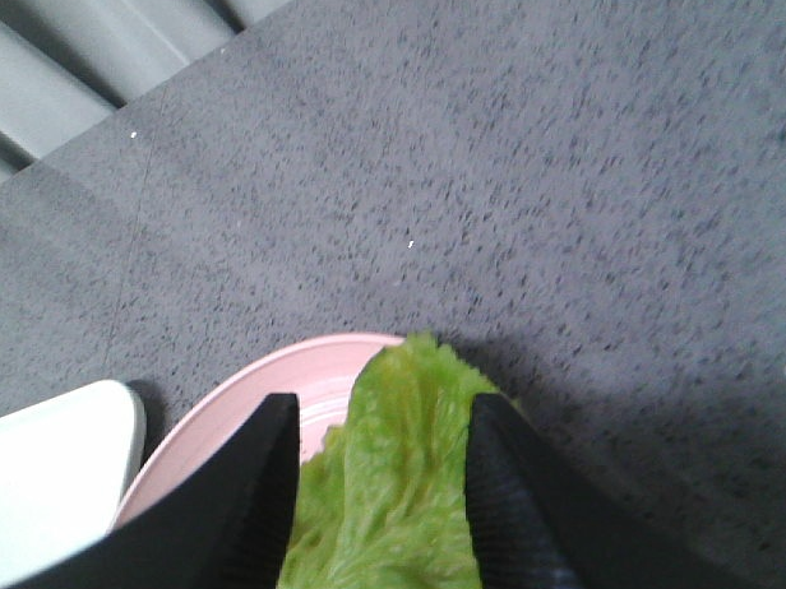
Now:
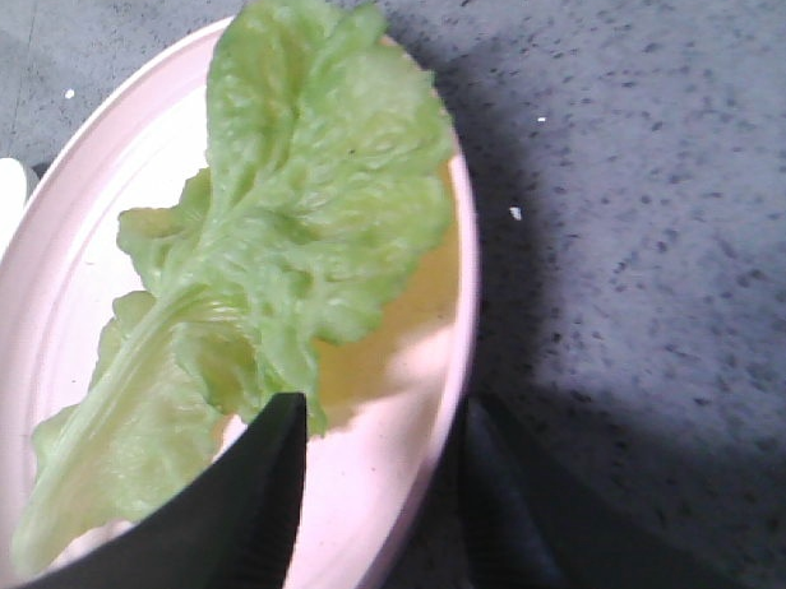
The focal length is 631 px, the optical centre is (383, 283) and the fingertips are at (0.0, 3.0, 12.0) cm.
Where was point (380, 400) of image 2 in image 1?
out of view
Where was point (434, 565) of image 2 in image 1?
out of view
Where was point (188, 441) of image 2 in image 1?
out of view
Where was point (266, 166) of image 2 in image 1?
[398, 506]
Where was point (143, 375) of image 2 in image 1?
out of view
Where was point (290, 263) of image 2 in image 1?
out of view
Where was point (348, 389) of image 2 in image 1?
out of view
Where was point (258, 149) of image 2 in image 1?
[393, 490]
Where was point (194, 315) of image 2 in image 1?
out of view
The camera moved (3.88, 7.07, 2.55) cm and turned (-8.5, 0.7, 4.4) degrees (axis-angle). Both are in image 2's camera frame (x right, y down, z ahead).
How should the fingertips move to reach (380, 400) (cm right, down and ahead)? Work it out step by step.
Match in image 1: out of view, so can't triangulate
Estimated depth ≈ 14.9 cm
Right of the camera = (x − centre x) × depth ÷ focal length = (380 − 383) × 14.9 ÷ 631 = -0.1 cm
Down from the camera = (y − centre y) × depth ÷ focal length = (400 − 283) × 14.9 ÷ 631 = 2.8 cm
From the fingertips = (right, down, depth) − fingertips = (-0.1, 2.8, 14.9) − (0.0, 3.0, 12.0) = (-0.1, -0.2, 2.9) cm
Between the fingers? no
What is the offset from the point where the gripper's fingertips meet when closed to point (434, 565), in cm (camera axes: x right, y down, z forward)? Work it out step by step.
Match in image 1: out of view, so can't triangulate
Estimated depth ≈ 13.5 cm
Right of the camera = (x − centre x) × depth ÷ focal length = (434 − 383) × 13.5 ÷ 631 = 1.1 cm
Down from the camera = (y − centre y) × depth ÷ focal length = (565 − 283) × 13.5 ÷ 631 = 6.0 cm
From the fingertips = (right, down, depth) − fingertips = (1.1, 6.0, 13.5) − (0.0, 3.0, 12.0) = (1.1, 3.0, 1.5) cm
Between the fingers? no
